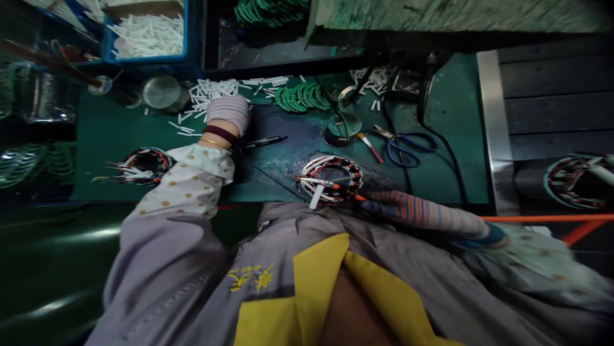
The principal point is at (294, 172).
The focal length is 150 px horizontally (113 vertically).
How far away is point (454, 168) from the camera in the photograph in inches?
12.78

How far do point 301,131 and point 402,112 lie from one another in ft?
0.75

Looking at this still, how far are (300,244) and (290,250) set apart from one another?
0.62 inches

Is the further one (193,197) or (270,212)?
(270,212)

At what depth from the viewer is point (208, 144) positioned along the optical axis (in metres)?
0.26

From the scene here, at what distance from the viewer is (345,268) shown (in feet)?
0.57

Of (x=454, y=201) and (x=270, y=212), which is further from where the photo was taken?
(x=270, y=212)

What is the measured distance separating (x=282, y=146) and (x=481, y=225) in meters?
0.37

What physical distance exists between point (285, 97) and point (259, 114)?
8.1cm

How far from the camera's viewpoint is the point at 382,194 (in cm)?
25.5

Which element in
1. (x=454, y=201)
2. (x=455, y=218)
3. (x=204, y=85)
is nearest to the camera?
(x=455, y=218)

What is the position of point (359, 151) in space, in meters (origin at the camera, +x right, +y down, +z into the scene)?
(0.147, -0.064, 0.342)

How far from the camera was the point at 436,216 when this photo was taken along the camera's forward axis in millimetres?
213

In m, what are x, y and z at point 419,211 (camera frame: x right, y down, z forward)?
(0.182, 0.074, 0.220)

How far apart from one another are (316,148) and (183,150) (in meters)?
0.26

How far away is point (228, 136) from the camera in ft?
0.90

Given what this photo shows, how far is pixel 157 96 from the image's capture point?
1.222ft

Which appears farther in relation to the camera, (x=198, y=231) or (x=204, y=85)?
(x=204, y=85)

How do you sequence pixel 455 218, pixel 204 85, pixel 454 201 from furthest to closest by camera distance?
pixel 204 85, pixel 454 201, pixel 455 218

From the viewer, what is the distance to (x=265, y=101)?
1.220 feet

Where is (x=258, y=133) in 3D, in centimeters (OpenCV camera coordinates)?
(-8.6, -12.8, 37.2)

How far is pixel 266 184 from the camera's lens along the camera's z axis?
35.7cm

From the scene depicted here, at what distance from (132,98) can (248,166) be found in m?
0.41
